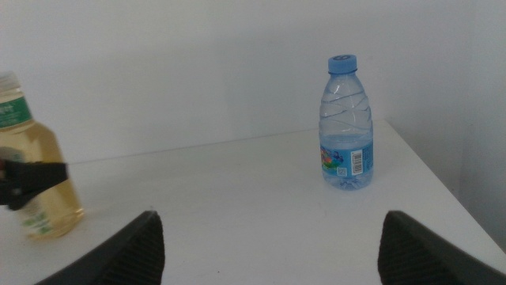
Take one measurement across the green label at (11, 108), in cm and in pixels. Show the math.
Real size ≈ 2.5 cm
Opposite edges: (9, 101), (16, 123)
Apparent size = √((16 − 9)² + (123 − 101)²) = 23 px
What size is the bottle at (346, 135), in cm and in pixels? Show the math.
Real size ≈ 16.4 cm
Opposite edges: (346, 55), (346, 189)
Apparent size = 189 − 55 = 134 px
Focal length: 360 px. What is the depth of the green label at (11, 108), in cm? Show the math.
Distance = focal length × real size ÷ apparent size = 360 × 2.5 ÷ 23 = 39.1 cm
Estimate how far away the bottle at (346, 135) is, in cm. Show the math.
Distance = focal length × real size ÷ apparent size = 360 × 16.4 ÷ 134 = 44.1 cm
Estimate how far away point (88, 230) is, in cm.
45.4
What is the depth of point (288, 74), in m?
0.60
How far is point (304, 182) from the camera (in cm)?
49.0
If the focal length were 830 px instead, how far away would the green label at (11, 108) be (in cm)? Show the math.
Distance = focal length × real size ÷ apparent size = 830 × 2.5 ÷ 23 = 90.2 cm
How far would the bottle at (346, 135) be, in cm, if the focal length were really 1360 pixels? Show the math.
Distance = focal length × real size ÷ apparent size = 1360 × 16.4 ÷ 134 = 166.4 cm
